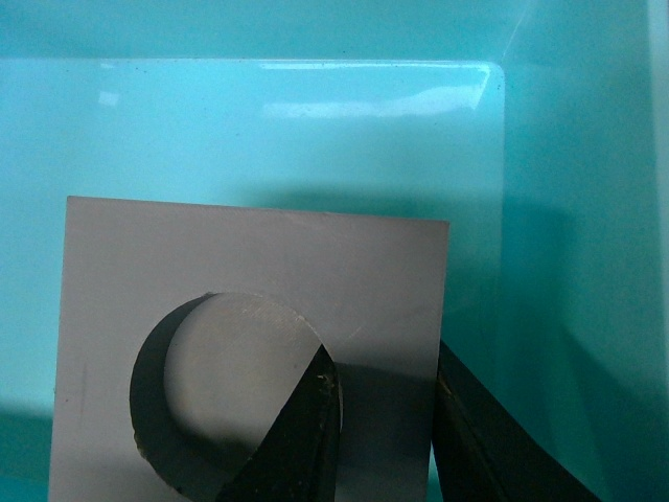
Please report the distance between the lens and pixel (511, 229). Answer in a sentence. The z-distance from the camera to pixel (511, 229) is 171 millimetres.
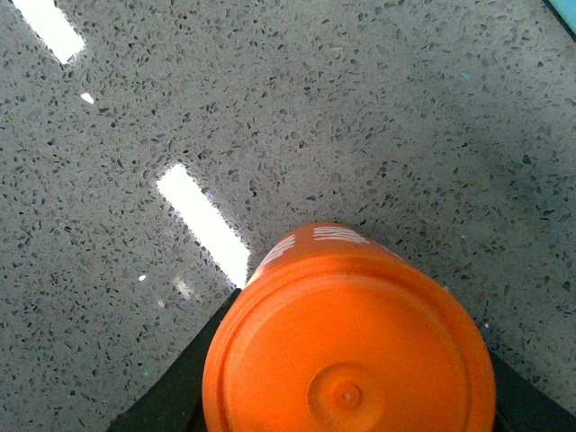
Please report the distance between the lens and pixel (302, 341). Answer in a sentence. The z-distance from the camera to pixel (302, 341) is 60 millimetres.
